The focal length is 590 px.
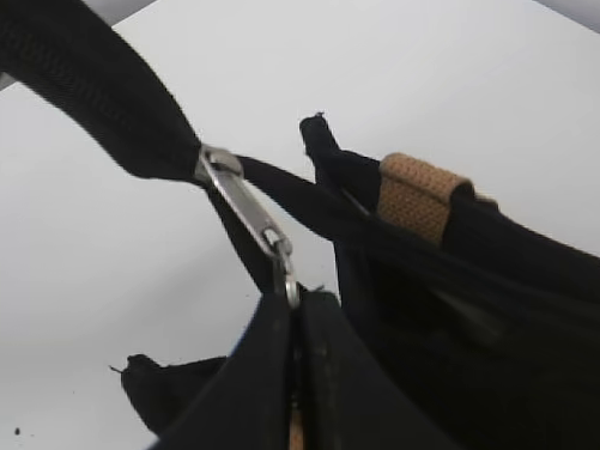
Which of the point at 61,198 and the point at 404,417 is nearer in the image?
the point at 404,417

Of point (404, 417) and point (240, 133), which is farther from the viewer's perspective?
point (240, 133)

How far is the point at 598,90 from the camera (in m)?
0.425

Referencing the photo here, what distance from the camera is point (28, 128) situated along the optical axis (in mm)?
557

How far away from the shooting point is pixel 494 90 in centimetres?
44.7

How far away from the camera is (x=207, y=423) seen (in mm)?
75

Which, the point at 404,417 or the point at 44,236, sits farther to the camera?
the point at 44,236

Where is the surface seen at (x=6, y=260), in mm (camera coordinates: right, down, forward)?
(-237, 29, 481)

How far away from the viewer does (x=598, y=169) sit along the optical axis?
38.8 centimetres

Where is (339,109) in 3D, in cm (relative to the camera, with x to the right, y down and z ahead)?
(3.2, -9.3, 47.0)

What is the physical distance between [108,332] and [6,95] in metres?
0.312

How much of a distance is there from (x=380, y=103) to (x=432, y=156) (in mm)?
70

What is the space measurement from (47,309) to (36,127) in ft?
0.651

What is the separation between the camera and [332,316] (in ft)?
0.349

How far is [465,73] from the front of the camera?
1.520 ft

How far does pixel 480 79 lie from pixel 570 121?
0.077 metres

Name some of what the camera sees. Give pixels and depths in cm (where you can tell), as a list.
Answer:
- white tabletop [64,303]: 44.3 cm
- black bag [517,339]
- silver zipper [246,213]

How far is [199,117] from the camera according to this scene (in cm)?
50.8
